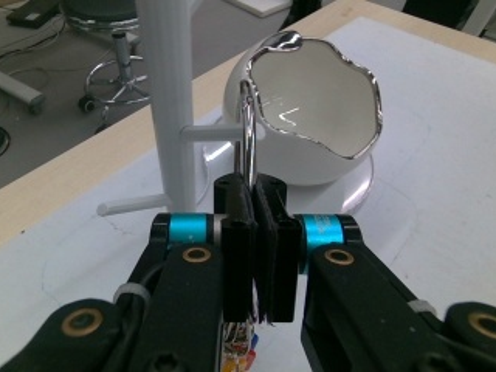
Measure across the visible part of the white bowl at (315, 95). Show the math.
Physical span ≈ 12.1 cm
Edges: (236, 67), (365, 156)
Span in the image = √((365 - 236)² + (156 - 67)²) = 157 px
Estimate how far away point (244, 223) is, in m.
0.083
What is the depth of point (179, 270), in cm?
6.7
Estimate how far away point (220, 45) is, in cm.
173.6
